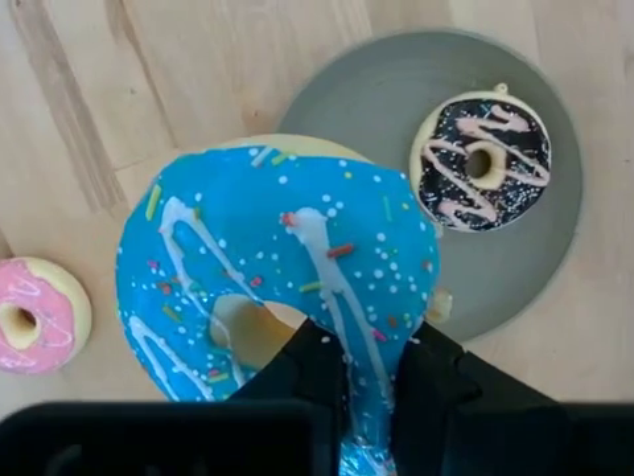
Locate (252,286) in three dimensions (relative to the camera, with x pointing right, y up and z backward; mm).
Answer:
(-13, -10, -86)

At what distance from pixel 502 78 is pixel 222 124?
169 mm

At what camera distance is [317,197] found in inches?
3.14

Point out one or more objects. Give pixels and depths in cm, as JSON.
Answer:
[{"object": "blue donut", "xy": [275, 270], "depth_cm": 8.3}, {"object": "chocolate donut", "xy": [481, 161], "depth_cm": 25.5}, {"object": "matt grey plate", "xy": [552, 265], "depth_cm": 26.7}]

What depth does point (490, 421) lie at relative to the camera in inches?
1.89

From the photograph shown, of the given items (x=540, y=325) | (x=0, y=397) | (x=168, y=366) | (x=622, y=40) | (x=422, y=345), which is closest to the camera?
(x=422, y=345)

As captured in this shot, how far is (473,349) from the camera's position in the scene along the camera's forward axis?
0.29m

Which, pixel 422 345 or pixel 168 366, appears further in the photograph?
pixel 168 366

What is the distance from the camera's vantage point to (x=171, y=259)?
0.300 feet

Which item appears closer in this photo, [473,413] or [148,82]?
[473,413]

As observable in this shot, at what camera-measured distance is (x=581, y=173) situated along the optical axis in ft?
0.84

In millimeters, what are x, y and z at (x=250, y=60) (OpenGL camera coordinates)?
(-40, 105, -253)

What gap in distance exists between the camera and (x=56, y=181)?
0.28 m

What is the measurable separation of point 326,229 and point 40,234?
288 millimetres

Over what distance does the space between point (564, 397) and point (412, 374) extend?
28.2cm

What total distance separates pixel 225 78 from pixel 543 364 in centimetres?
27.8

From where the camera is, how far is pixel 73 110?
27.2 centimetres

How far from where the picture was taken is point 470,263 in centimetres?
26.9
